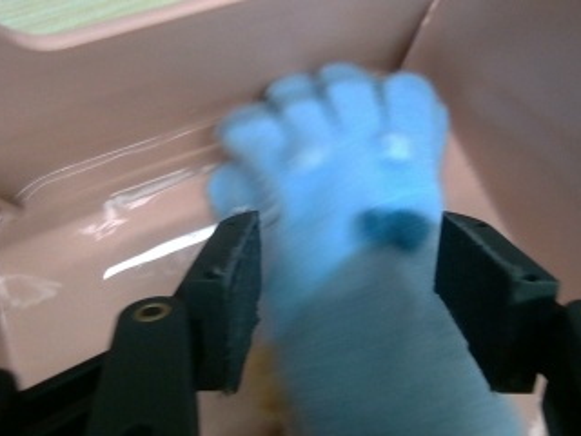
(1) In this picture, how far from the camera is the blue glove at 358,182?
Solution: About 104 millimeters
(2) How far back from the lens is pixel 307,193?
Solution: About 105 millimeters
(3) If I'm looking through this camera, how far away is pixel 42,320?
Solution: About 135 millimeters
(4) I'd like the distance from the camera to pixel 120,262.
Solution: About 140 millimeters
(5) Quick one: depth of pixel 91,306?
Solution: About 136 millimeters
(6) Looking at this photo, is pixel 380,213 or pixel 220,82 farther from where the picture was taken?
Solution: Pixel 220,82
